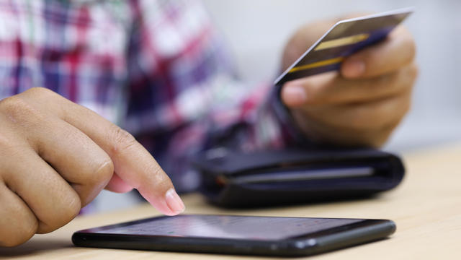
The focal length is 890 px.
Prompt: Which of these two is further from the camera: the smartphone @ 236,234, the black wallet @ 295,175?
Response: The black wallet.

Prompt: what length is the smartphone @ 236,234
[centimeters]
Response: 12.6 cm.

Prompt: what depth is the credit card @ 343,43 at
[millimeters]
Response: 445 mm.

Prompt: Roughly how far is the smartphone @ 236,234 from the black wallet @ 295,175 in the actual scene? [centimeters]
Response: 13.9 cm.

